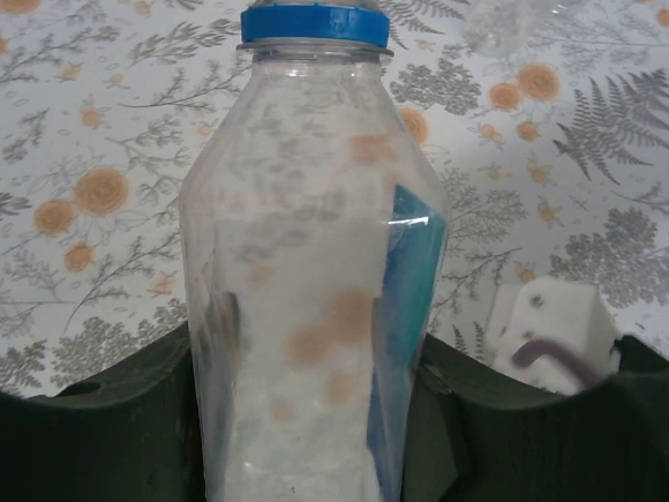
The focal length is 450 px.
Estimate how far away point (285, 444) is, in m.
0.09
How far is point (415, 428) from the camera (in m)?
0.08
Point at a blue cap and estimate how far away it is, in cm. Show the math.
Location: (271, 21)
Opposite edges: (241, 22), (387, 27)
Size in pixels = √((387 − 241)² + (27 − 22)²) = 146 px
True size ≈ 2.8 cm
Depth = focal length × true size ÷ size in pixels = 450 × 2.8 ÷ 146 = 8.6 cm
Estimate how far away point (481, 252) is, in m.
0.38
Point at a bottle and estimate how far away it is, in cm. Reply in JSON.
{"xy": [314, 215], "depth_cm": 7.4}
